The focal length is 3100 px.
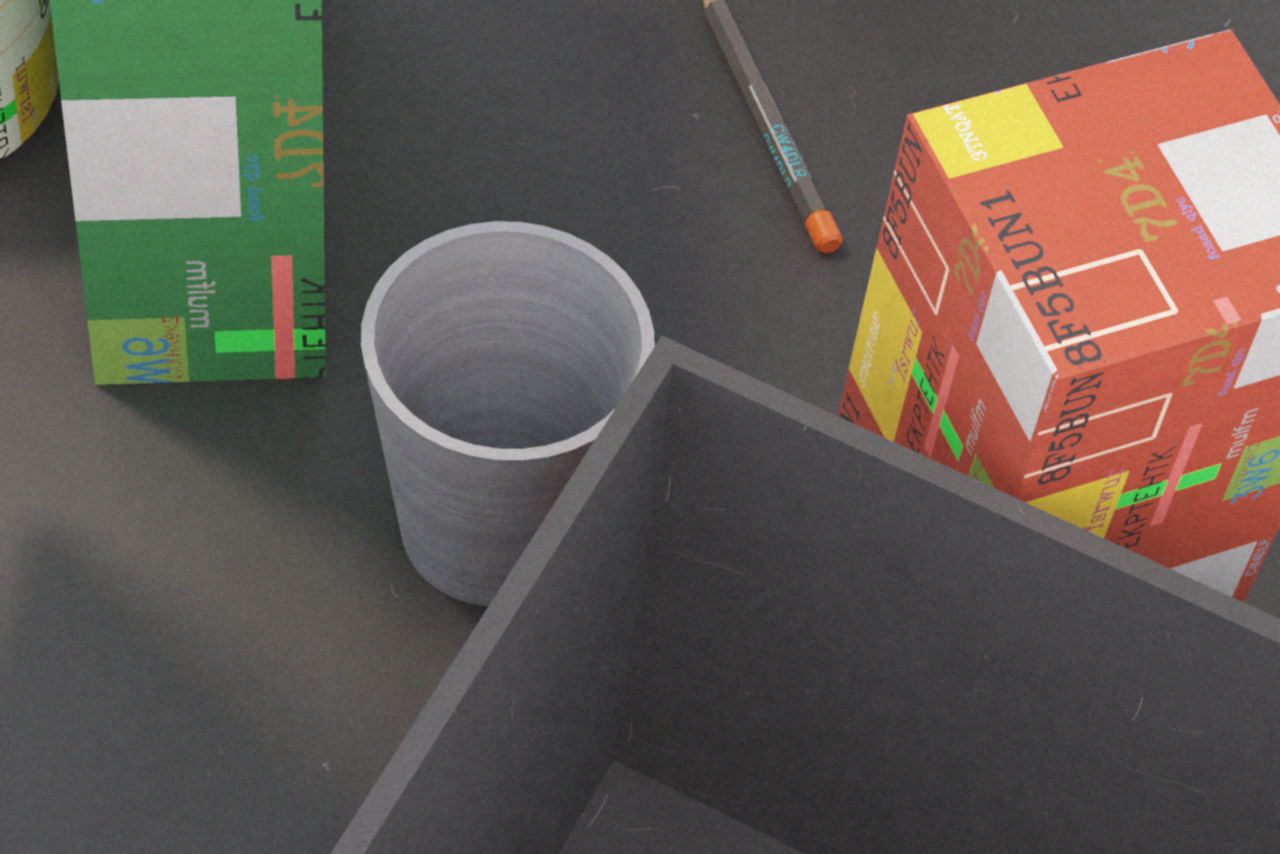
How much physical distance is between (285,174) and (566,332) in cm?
7.9

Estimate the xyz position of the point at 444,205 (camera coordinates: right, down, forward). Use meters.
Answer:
(-0.053, -0.061, 0.849)

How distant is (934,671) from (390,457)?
0.505 ft

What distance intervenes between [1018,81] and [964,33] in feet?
0.074

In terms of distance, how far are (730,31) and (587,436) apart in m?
0.210

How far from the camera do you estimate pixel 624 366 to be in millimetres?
743

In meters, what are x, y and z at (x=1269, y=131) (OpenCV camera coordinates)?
(0.126, -0.059, 0.620)

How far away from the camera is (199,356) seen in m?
0.800

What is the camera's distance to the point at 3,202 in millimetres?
838

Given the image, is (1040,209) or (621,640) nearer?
(1040,209)

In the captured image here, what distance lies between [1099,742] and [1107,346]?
3.96 inches

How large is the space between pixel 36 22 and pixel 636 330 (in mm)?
199

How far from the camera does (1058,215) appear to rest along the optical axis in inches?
23.75

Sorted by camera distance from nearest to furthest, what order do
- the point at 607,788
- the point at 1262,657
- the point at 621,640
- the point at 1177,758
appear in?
the point at 1262,657 → the point at 1177,758 → the point at 621,640 → the point at 607,788

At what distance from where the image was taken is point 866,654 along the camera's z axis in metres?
0.663

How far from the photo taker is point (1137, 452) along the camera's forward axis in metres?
0.620

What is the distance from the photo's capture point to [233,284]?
776mm

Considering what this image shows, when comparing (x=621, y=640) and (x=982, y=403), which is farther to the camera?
(x=621, y=640)

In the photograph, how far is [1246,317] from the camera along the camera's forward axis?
1.945ft

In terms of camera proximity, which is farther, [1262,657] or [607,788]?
[607,788]

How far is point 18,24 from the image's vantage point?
0.807m

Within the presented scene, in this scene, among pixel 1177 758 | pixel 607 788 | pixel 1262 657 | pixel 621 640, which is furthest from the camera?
pixel 607 788

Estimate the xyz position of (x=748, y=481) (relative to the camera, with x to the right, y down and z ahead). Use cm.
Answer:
(2.2, 1.1, 63.5)
